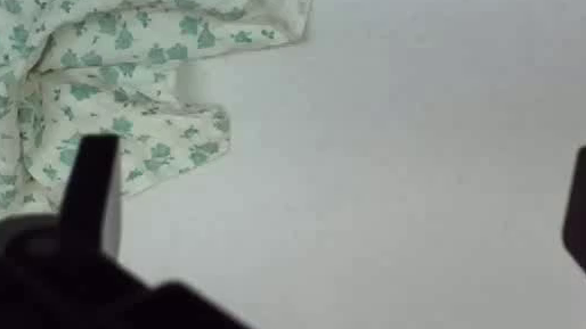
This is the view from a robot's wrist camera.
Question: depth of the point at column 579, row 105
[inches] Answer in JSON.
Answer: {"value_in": 23.3}

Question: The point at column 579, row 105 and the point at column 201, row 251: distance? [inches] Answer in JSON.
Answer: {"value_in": 11.9}

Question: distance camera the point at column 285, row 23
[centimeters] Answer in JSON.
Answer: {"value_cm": 54.5}

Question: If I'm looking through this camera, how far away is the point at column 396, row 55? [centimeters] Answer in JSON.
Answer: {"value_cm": 56.5}

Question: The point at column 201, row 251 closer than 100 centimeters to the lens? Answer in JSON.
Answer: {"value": true}

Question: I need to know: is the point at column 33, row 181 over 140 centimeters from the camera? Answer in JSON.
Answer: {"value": false}

